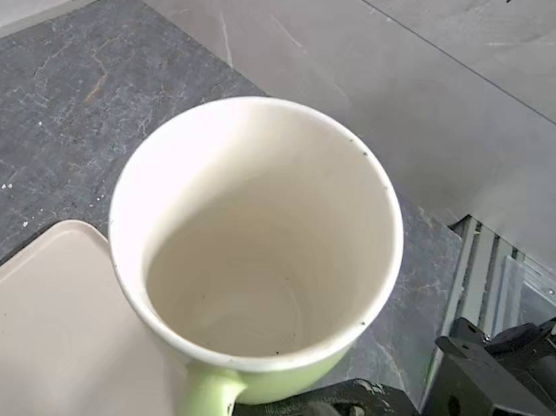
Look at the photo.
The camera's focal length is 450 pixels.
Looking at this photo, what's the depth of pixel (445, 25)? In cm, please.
Around 71.7 centimeters
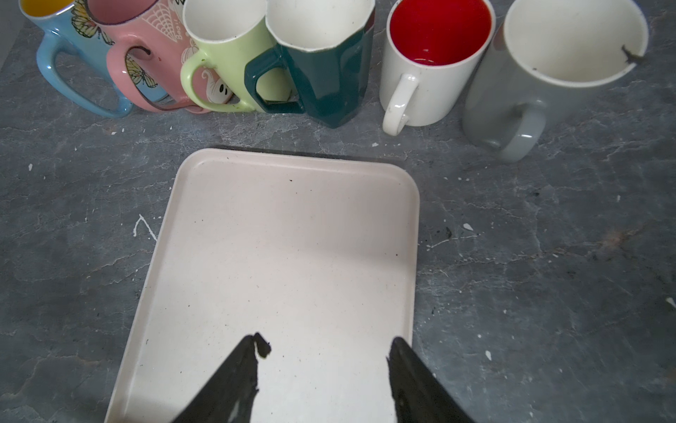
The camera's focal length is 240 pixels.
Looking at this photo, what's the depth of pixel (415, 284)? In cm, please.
Around 22.5 centimeters
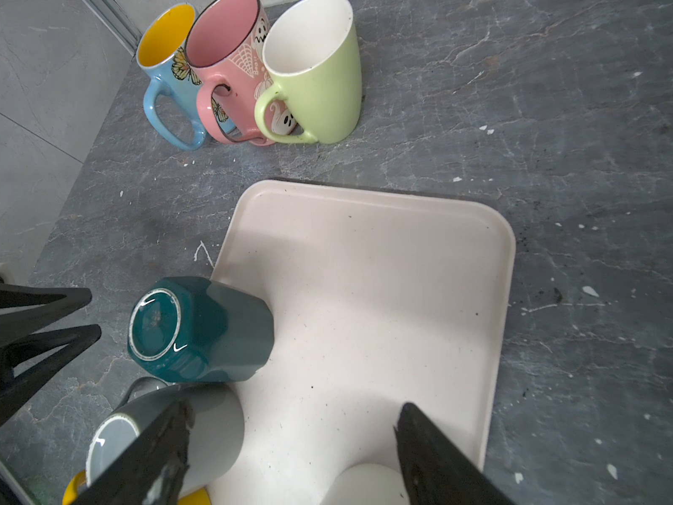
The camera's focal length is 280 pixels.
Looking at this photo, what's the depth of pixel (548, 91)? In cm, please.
Around 28.7 centimeters
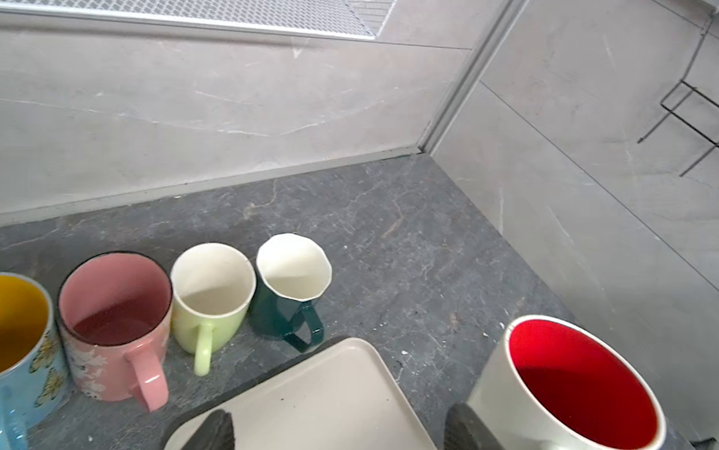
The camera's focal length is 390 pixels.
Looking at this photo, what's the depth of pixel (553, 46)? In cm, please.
Around 73.4 centimeters
